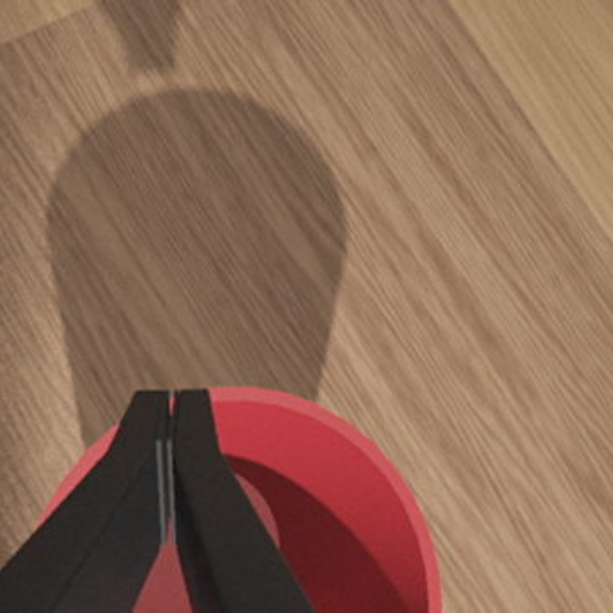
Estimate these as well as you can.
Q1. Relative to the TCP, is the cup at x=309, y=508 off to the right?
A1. Yes.

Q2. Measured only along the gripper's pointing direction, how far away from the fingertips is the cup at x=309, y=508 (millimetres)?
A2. ~66 millimetres.

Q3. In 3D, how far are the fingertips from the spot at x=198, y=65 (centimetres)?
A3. ~19.5 centimetres.

